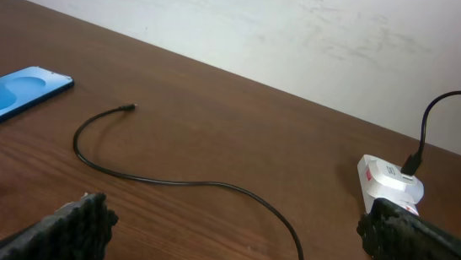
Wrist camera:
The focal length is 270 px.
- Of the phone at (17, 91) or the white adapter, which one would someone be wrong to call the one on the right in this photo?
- The phone.
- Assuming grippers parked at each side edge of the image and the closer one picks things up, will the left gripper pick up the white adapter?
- No.
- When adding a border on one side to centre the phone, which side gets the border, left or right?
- Left.
